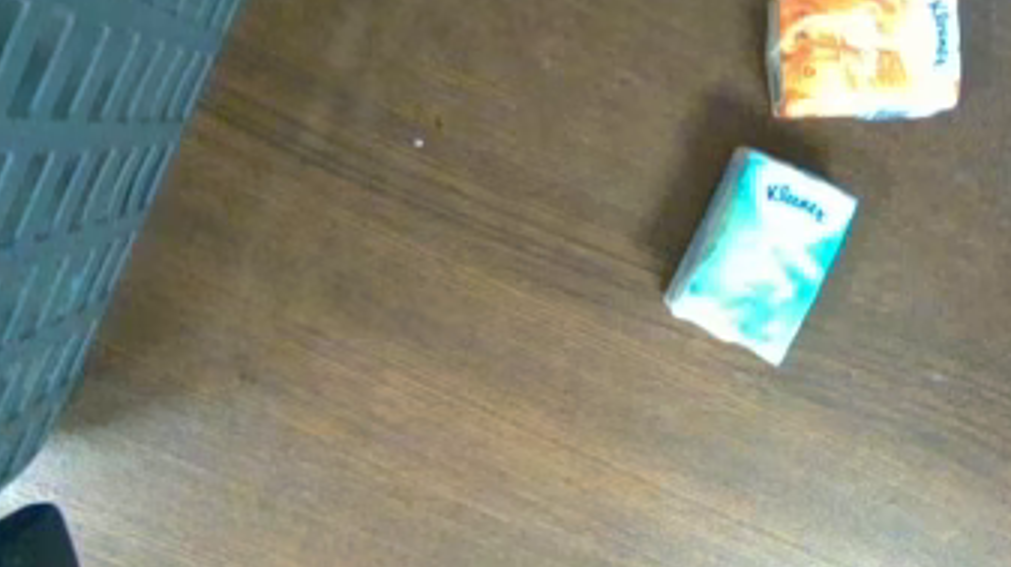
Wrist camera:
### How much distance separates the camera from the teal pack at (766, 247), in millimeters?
About 392 mm.

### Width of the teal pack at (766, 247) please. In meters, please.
Maybe 0.053 m.

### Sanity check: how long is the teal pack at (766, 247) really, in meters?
About 0.075 m, I think.

